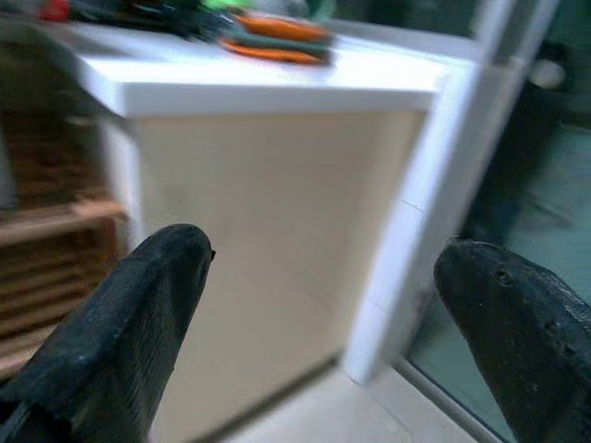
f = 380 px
Query: Which lies at a shorter distance from the camera: the surface at (567, 210) or the surface at (176, 131)?
Result: The surface at (176, 131)
Query: The surface at (442, 273) or the surface at (183, 35), farther from camera?
Result: The surface at (183, 35)
Query: Guess how far the surface at (499, 101) is from the lens.
Result: Roughly 74.9 cm
Query: Checking: how far is the surface at (118, 188) from my camera right now?
Result: Roughly 46.7 cm
